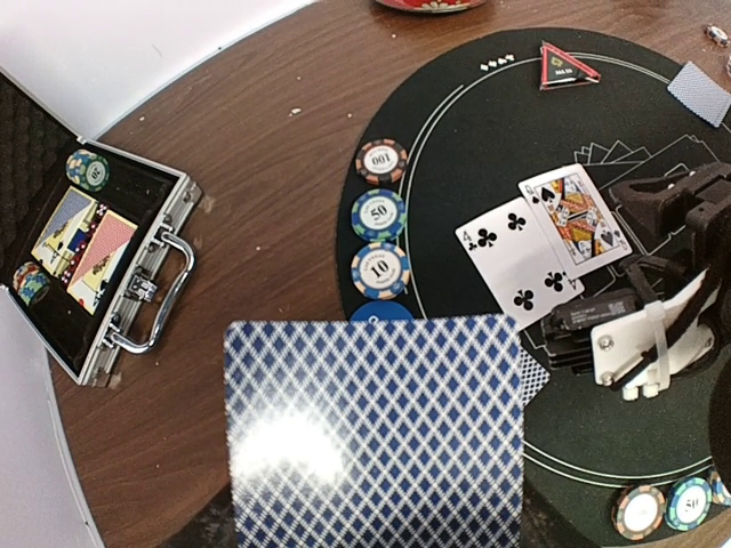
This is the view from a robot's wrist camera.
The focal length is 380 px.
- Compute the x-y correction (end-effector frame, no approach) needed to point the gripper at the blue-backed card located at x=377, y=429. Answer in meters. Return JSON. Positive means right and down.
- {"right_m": -0.001, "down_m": -0.032}
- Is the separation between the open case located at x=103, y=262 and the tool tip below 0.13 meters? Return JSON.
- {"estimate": false}
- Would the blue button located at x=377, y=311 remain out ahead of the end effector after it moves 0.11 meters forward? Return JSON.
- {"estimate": true}
